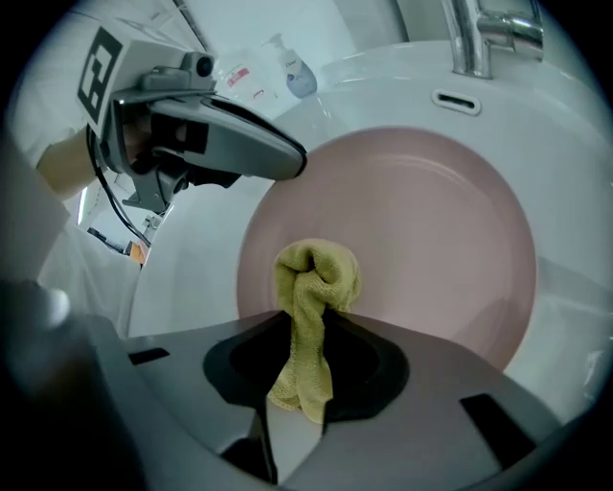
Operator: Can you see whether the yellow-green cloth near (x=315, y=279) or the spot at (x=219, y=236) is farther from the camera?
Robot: The spot at (x=219, y=236).
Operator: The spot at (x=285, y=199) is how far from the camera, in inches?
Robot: About 4.3 in.
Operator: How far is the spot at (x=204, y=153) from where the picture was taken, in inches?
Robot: About 2.6 in.
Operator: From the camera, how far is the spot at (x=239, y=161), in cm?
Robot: About 7.5 cm.
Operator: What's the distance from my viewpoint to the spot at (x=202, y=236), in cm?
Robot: About 27.6 cm.
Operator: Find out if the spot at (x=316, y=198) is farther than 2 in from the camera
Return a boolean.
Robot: True
